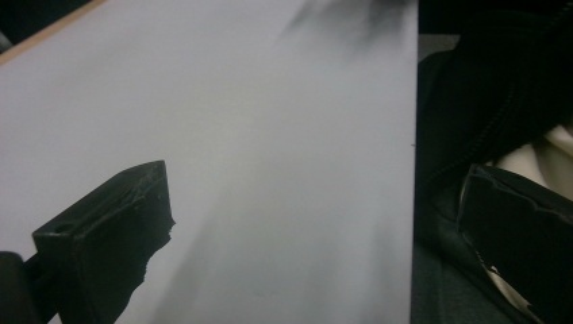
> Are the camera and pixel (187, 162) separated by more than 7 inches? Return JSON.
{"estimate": true}
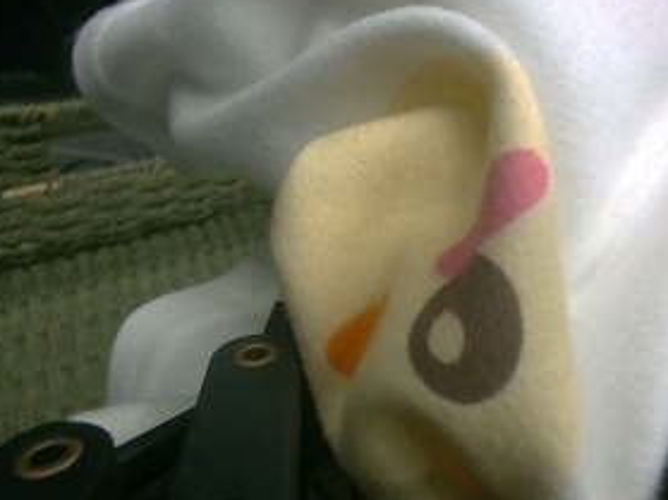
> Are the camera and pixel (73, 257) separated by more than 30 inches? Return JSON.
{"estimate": false}
